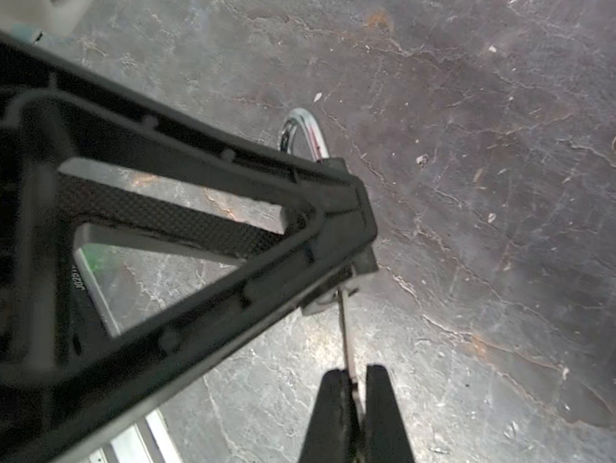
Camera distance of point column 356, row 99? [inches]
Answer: 9.3 inches
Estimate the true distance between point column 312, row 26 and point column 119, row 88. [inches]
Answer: 8.5 inches
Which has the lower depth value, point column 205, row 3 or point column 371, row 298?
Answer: point column 371, row 298
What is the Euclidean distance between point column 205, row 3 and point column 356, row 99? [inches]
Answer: 6.5 inches
